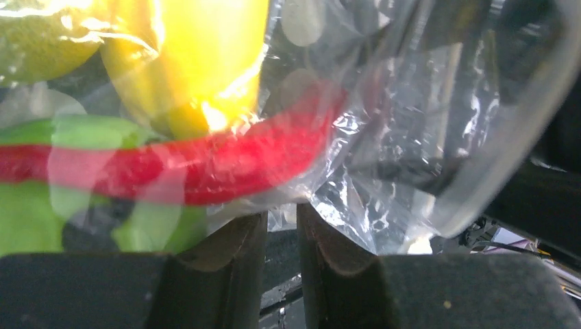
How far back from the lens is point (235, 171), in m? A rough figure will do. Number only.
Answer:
0.11
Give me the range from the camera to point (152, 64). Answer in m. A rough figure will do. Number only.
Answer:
0.10
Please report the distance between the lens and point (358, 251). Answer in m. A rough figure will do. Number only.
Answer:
0.08
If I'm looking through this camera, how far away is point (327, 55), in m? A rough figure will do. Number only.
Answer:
0.18
